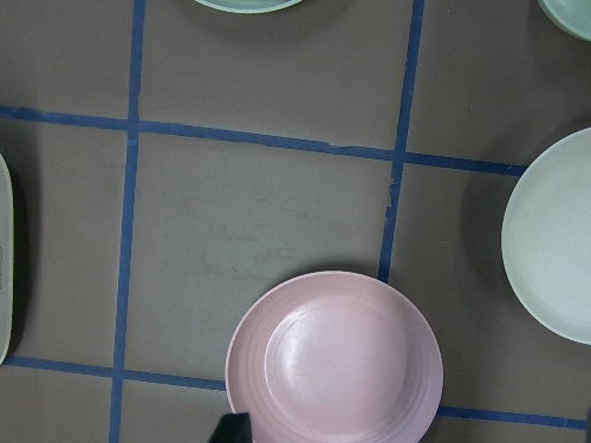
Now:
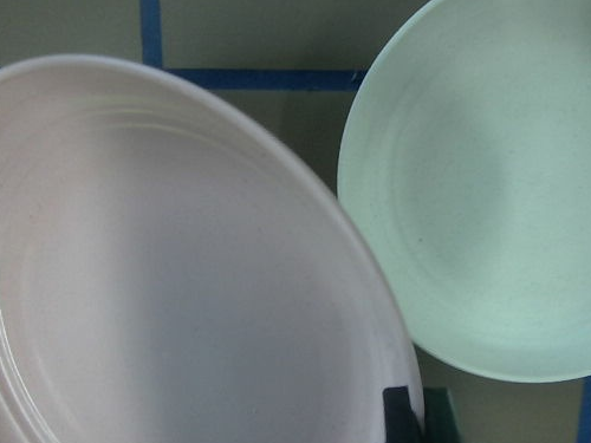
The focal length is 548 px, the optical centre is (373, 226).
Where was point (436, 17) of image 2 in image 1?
[563, 145]
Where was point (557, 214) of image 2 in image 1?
out of view
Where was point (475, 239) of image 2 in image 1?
[566, 263]
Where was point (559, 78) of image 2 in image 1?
out of view
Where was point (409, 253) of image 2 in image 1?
[529, 267]
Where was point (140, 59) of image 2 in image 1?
[395, 147]
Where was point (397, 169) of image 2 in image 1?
[529, 220]
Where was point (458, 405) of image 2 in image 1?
[543, 362]
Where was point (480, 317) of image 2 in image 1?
[564, 308]
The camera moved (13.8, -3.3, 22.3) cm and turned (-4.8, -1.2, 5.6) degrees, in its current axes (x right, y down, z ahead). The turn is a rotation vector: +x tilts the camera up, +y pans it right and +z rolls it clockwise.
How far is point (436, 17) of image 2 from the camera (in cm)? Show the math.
Same point in image 1: (563, 145)
Lens distortion: small
Corrected for the turn = (563, 145) rotated by (4.8, 1.2, -5.6) degrees = (568, 77)
Disparity in x = 568 − 436 = 132 px
Pixels from centre = 568 − 373 = 195 px
Depth = (focal length × move right − pixels from centre × move ahead) ÷ disparity = (548 × 13.8 − 195 × 22.3) ÷ 132 = (7562.4 − 4348.5) ÷ 132 = 3213.9 ÷ 132 = 24.3 cm
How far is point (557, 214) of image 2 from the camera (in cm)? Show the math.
Same point in image 1: out of view, so can't triangulate
Depth by eye ≈ 28.2 cm
